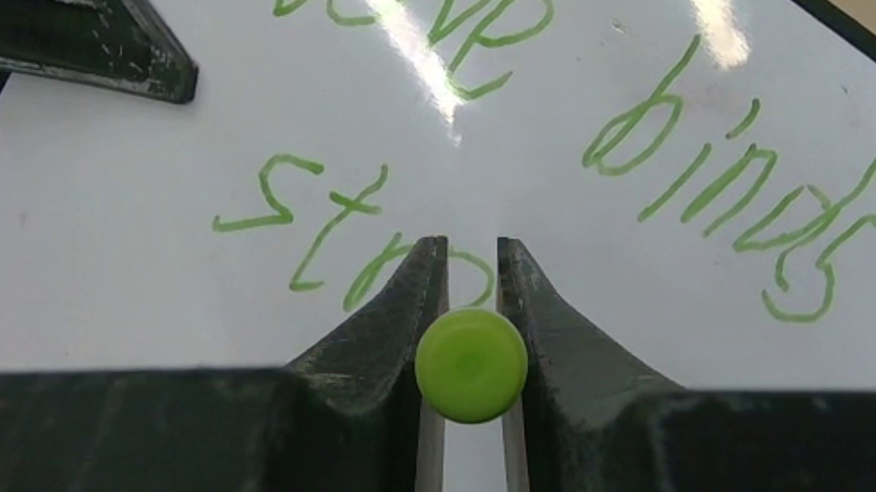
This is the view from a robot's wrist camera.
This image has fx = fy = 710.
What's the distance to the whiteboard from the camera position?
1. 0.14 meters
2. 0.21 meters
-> 2. 0.21 meters
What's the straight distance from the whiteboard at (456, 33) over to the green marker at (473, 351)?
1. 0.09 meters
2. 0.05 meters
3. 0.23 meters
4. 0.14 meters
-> 4. 0.14 meters
